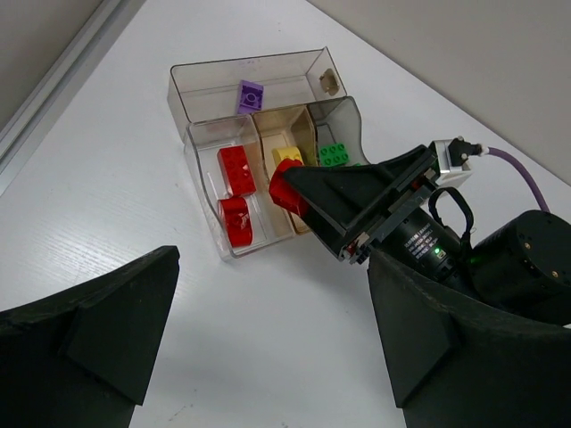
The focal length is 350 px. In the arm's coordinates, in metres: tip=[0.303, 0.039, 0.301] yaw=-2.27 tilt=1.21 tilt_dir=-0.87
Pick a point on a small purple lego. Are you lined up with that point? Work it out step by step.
Small purple lego: at (251, 93)
Going straight down, the gripper lands at: (182, 297)
Offset right in the image ≈ 0.062 m
Offset up in the image ≈ 0.271 m
Image right, in the arm's axes = (cos(yaw), sin(yaw)) = (cos(-2.27), sin(-2.27)) = (-0.644, -0.765)
Image up, in the arm's axes = (-sin(yaw), cos(yaw)) = (0.765, -0.644)
Move = offset right × image right + offset up × image up = 0.062 × (-0.644, -0.765) + 0.271 × (0.765, -0.644) = (0.167, -0.222) m
Goal = tip + move = (0.303, 0.039) + (0.167, -0.222) = (0.470, -0.183) m
Length of the move = √(0.167² + (-0.222)²) = 0.278 m
Lined up (within 0.02 m)? 0.278 ≥ 0.02, so no
